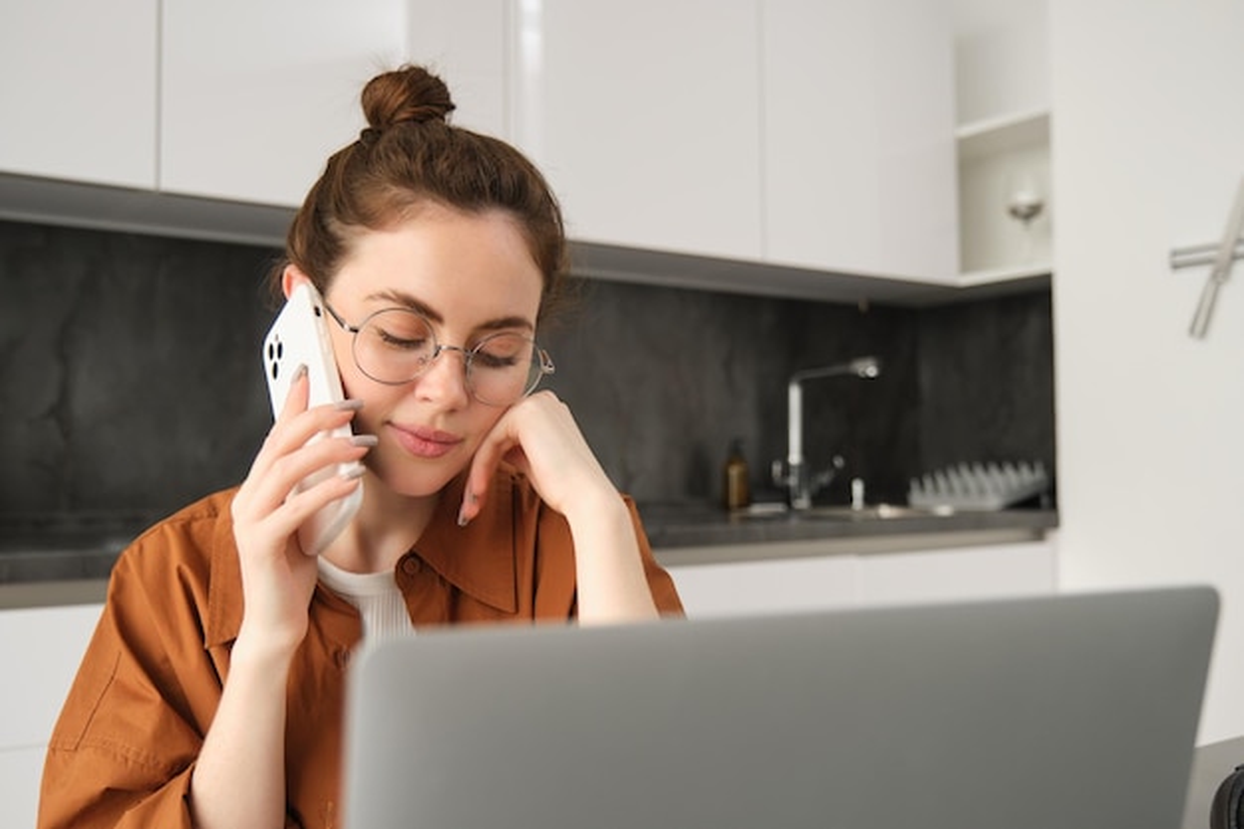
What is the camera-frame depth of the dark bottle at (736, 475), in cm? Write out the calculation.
Edges: (733, 439), (738, 511)
Real size across the line of sight ≈ 18.2 cm
Apparent size = sqrt((738 - 733)^2 + (511 - 439)^2) = 72 px
Focal length ≈ 1130 px
Depth = focal length * real size / apparent size = 1130 * 18.2 / 72 = 285.6 cm
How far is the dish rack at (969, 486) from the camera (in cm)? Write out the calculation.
Edges: (909, 487), (1050, 484)
Real size across the line of sight ≈ 36.7 cm
Apparent size = sqrt((1050 - 909)^2 + (487 - 484)^2) = 141 px
Depth = focal length * real size / apparent size = 1130 * 36.7 / 141 = 294.1 cm
